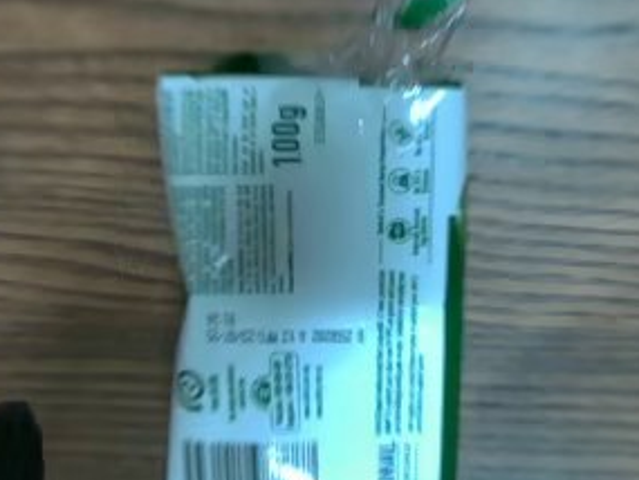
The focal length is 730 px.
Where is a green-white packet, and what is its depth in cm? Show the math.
Pixel: (315, 158)
Opposite edges: (170, 200), (462, 226)
Size in the image = √((462 - 170)² + (226 - 200)²) = 293 px
Real size ≈ 5.3 cm
Depth = focal length · real size / size in the image = 730 · 5.3 / 293 = 13.2 cm
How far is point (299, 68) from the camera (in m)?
0.156
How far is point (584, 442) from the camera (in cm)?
16.3
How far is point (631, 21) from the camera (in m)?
0.156
